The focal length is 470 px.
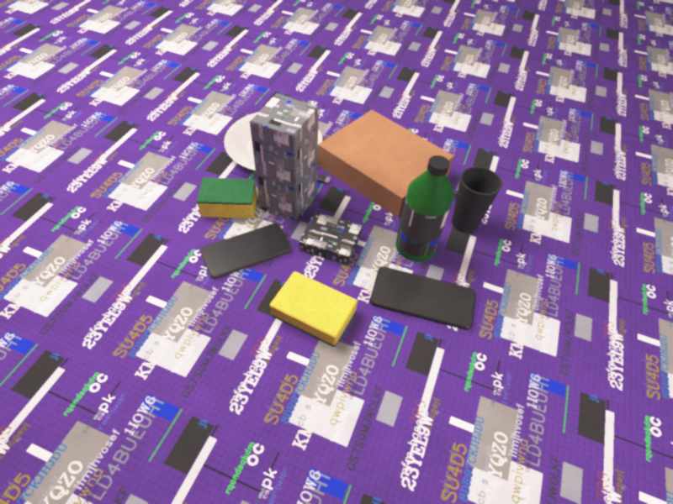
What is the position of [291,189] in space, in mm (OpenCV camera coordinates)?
(-74, -103, 766)

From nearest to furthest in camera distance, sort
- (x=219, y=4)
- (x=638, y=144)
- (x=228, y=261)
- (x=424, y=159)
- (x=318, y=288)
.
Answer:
(x=318, y=288)
(x=228, y=261)
(x=424, y=159)
(x=638, y=144)
(x=219, y=4)

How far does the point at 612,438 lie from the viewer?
0.614 metres

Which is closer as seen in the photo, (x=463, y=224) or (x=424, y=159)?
(x=463, y=224)

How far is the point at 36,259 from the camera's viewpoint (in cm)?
75.1

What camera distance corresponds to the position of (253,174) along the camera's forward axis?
90.1 cm

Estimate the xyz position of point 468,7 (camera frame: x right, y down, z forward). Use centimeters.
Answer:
(39.6, -73.5, 139.8)

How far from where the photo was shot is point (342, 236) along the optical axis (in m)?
0.776

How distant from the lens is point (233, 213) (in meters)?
0.817

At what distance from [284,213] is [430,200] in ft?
0.883

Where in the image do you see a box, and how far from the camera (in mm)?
(331, 238), 773 mm

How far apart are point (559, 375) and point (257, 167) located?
0.559 m

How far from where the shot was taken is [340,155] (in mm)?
867

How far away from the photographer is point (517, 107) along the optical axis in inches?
42.67

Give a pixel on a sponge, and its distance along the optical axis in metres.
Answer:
(314, 308), 0.680 metres

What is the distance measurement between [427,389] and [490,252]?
0.284 meters

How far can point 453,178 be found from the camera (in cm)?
91.9

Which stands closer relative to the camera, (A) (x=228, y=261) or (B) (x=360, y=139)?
(A) (x=228, y=261)

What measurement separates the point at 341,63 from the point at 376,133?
35.7 cm

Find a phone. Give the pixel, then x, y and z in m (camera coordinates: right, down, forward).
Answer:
(245, 250), at (-0.152, -0.002, 0.772)
